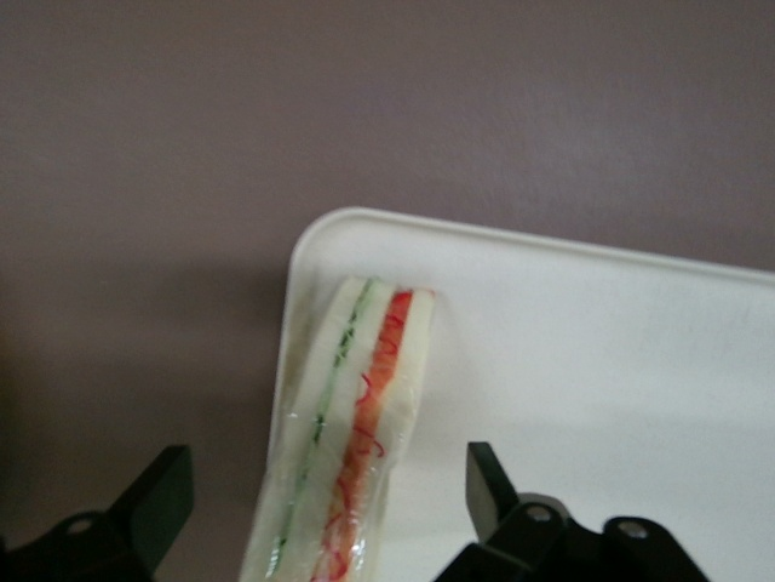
The sideways correction needed to align the end effector with the tray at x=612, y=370 is 0.129 metres to the right.
Only counting the approach direction, the tray is forward of the fingertip plane by 0.083 metres.
